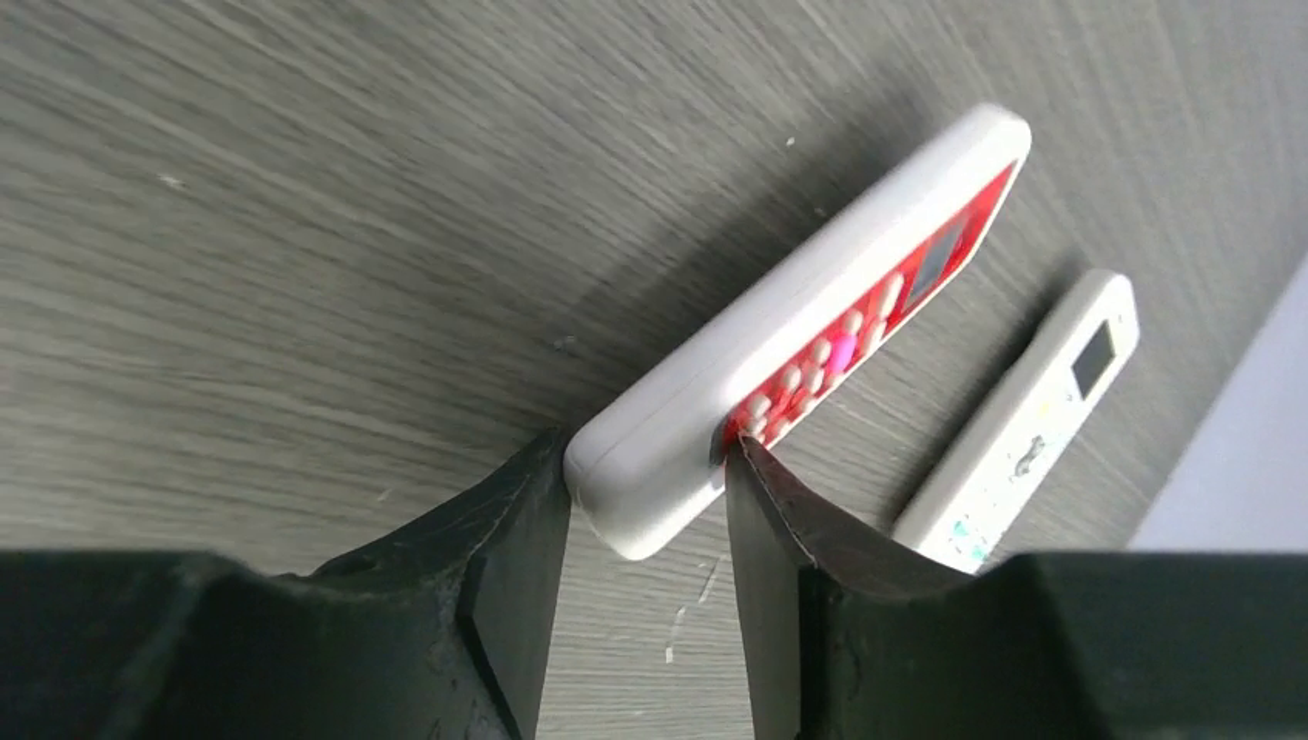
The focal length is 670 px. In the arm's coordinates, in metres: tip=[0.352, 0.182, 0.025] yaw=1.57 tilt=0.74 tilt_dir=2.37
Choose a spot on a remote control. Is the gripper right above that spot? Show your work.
Remote control: pixel (742, 381)
Where the gripper would land: (644, 447)
Error right in the picture ≈ 0.013 m
Error up in the picture ≈ 0.020 m
Picture right, in the arm's axes = (cos(yaw), sin(yaw)) = (cos(1.57), sin(1.57)) = (0.001, 1.000)
Picture up, in the arm's axes = (-sin(yaw), cos(yaw)) = (-1.000, 0.001)
Move = error right · picture right + error up · picture up = 0.013 · (0.001, 1.000) + 0.020 · (-1.000, 0.001) = (-0.020, 0.013) m
Target = tip + move = (0.352, 0.182) + (-0.020, 0.013) = (0.332, 0.195) m
Distance to move = √((-0.020)² + 0.013²) = 0.024 m
Lined up (within 0.02 m)? 0.024 ≥ 0.02, so no
